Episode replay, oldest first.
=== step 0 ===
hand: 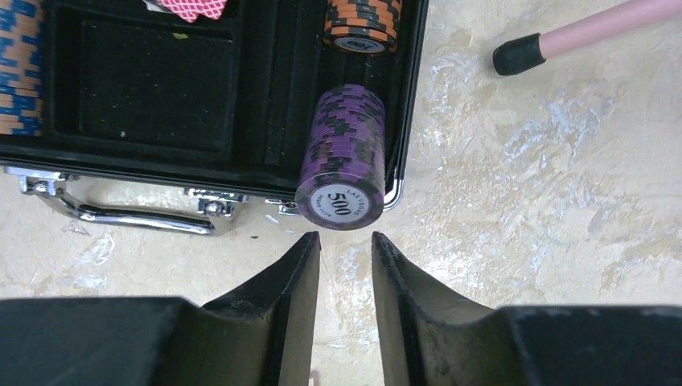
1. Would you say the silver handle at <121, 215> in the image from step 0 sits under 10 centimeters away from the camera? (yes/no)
no
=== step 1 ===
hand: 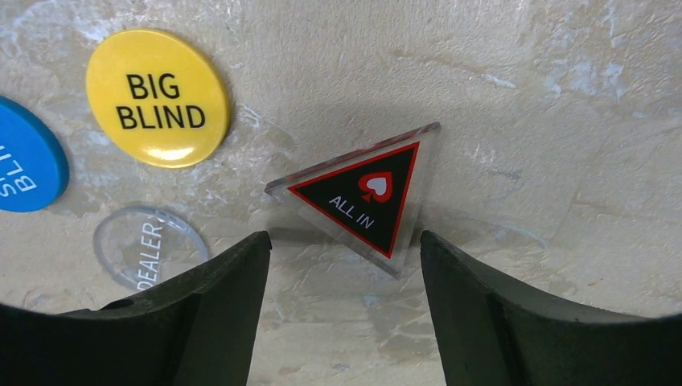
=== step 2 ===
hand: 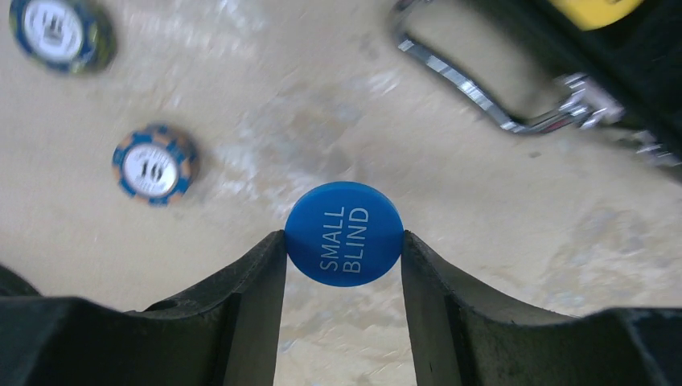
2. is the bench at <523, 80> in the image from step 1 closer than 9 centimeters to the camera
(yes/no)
no
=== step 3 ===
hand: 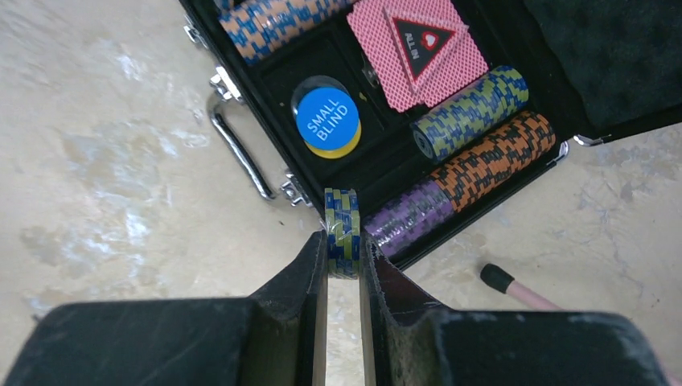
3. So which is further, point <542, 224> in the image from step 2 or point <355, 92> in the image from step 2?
Between point <355, 92> in the image from step 2 and point <542, 224> in the image from step 2, the one that lies farther from the camera is point <542, 224> in the image from step 2.
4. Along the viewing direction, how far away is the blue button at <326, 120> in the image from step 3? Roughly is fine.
Seen from the camera, the blue button at <326, 120> in the image from step 3 lies at a depth of 28 centimeters.
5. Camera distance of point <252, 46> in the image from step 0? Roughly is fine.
Point <252, 46> in the image from step 0 has a depth from the camera of 20 centimeters.
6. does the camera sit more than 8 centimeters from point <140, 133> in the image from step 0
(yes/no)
yes
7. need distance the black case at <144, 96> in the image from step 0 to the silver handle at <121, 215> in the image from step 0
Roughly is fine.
In the real scene, the black case at <144, 96> in the image from step 0 and the silver handle at <121, 215> in the image from step 0 are separated by 7 centimeters, point to point.
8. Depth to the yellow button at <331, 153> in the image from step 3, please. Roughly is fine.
The yellow button at <331, 153> in the image from step 3 lies at roughly 29 centimeters from the camera.
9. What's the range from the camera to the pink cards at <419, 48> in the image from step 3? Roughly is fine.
Looking through the camera, the pink cards at <419, 48> in the image from step 3 is about 28 centimeters away.
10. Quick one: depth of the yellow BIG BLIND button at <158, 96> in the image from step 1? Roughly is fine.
The yellow BIG BLIND button at <158, 96> in the image from step 1 has a depth from the camera of 12 centimeters.
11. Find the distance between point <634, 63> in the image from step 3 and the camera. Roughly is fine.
The depth at point <634, 63> in the image from step 3 is 25 centimeters.
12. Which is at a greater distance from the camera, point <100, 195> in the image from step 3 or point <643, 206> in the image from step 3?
Of point <100, 195> in the image from step 3 and point <643, 206> in the image from step 3, the one with the larger depth is point <643, 206> in the image from step 3.
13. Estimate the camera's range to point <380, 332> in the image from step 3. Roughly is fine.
In camera coordinates, point <380, 332> in the image from step 3 has a depth of 7 centimeters.
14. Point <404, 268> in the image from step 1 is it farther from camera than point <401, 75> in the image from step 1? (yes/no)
yes
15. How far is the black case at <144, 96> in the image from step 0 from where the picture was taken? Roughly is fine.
Judging by eye, the black case at <144, 96> in the image from step 0 is 21 centimeters from the camera.
